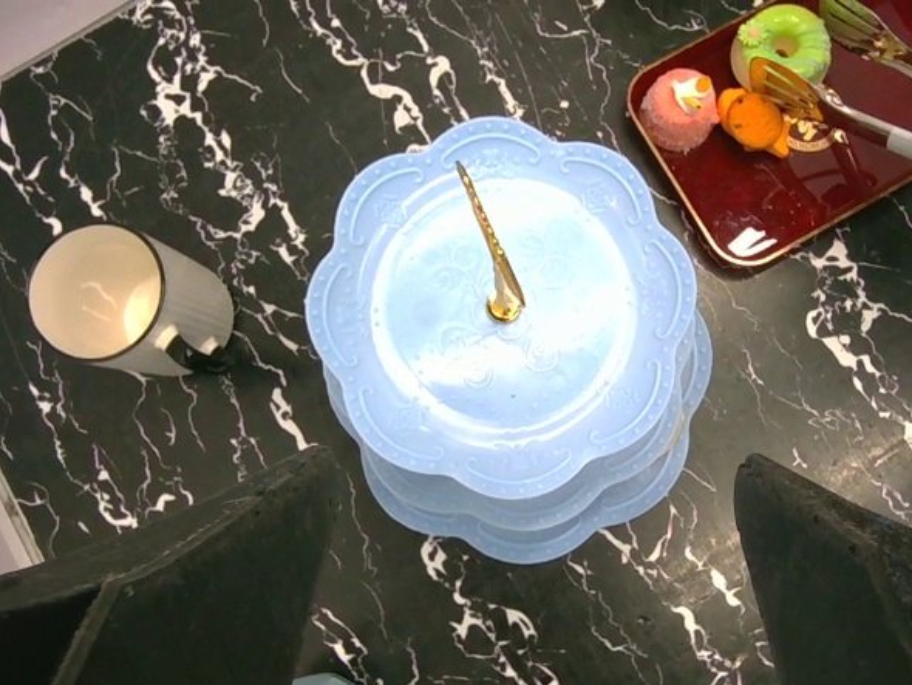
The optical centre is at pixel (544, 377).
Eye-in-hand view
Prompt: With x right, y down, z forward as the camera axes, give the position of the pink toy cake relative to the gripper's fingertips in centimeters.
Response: (9.6, -20.4, 31.9)

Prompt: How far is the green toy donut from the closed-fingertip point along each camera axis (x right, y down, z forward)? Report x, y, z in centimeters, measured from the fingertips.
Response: (17.1, -25.9, 32.2)

